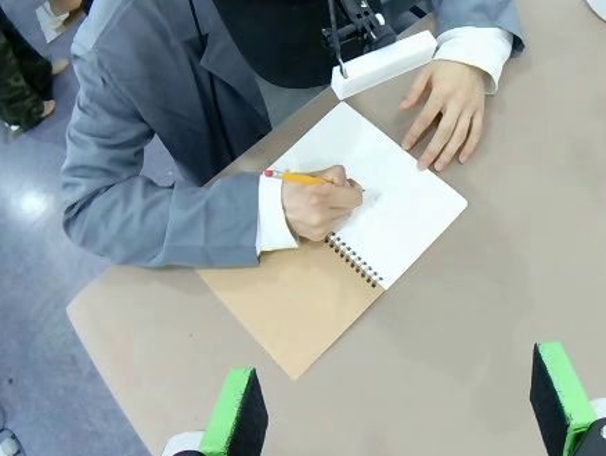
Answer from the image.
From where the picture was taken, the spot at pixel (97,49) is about 50 cm away.
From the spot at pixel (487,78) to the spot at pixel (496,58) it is 3 cm.
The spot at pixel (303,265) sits 57 cm from the camera.
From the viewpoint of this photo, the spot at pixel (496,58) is 56 cm away.
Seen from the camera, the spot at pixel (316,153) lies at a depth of 61 cm.
